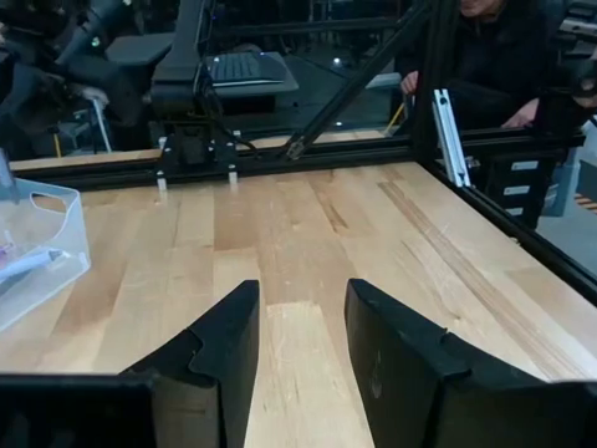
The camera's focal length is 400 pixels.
- Does point [314, 337] or point [442, 65] sit farther from the camera? Reply in plain English.
- Of point [314, 337] and point [442, 65], the more distant from the viewpoint is point [442, 65].
- From the camera, how far is point [26, 71]? Reply in plain English.
- Measured from the camera, point [26, 71] is 327 millimeters away.
- Depth estimate for point [271, 278], please. Reply in plain English.
- The distance from the camera to point [271, 278] comes out to 398 millimeters.
